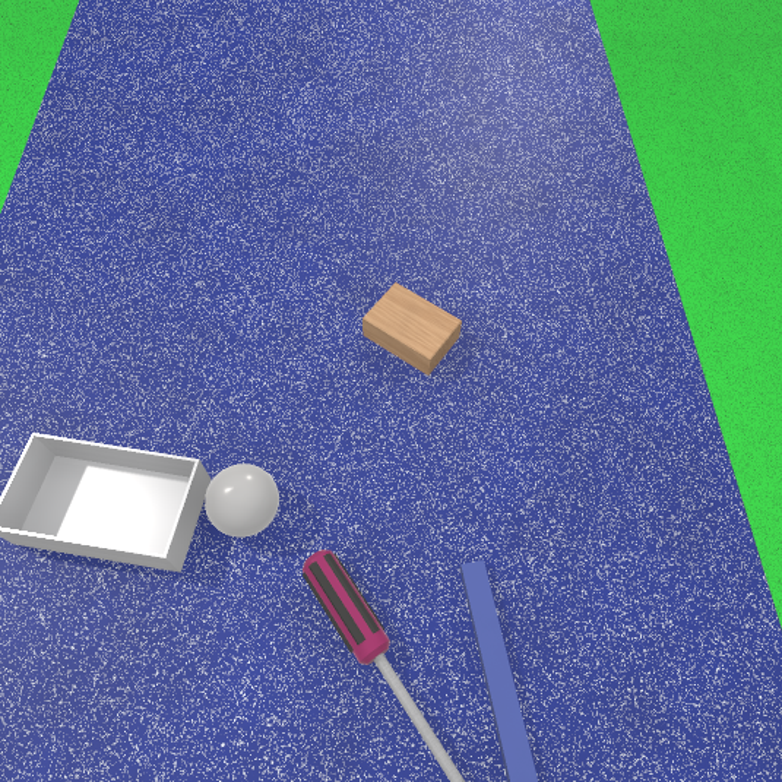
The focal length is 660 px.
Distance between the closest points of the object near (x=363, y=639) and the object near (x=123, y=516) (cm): 7
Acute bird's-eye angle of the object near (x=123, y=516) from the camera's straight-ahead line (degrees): 82
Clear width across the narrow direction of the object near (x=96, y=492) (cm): 6
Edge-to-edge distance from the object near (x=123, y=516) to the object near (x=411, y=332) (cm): 15
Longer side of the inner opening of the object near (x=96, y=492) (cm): 10
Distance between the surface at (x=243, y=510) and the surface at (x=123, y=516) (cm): 9
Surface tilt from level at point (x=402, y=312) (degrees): 0
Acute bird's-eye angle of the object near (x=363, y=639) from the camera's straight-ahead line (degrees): 36
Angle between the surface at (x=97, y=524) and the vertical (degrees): 90
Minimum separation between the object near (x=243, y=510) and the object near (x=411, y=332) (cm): 13
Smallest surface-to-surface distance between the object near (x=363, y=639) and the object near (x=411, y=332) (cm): 14
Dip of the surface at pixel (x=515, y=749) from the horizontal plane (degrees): 0
